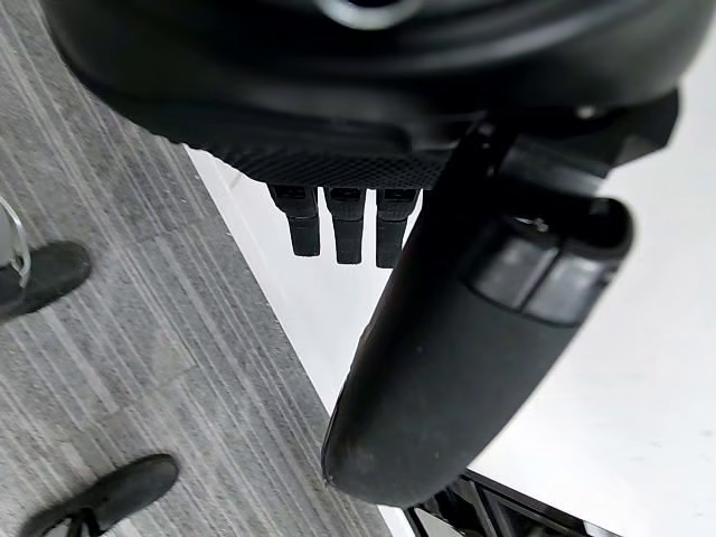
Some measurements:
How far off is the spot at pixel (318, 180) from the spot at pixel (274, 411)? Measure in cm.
~60.3 cm
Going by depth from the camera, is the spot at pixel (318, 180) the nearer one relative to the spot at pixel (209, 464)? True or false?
true
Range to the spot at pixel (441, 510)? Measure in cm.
~46.7 cm
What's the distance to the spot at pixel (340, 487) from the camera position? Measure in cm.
~6.9 cm
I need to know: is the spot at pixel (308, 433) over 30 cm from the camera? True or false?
true
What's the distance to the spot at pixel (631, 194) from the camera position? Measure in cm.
~14.6 cm
